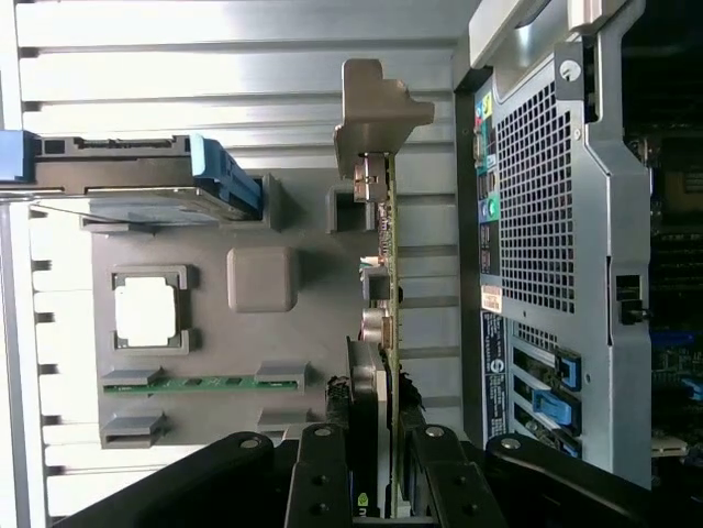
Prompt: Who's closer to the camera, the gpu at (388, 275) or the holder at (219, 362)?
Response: the gpu

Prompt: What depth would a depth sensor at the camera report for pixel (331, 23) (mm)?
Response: 329 mm

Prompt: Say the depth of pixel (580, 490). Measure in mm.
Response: 84 mm

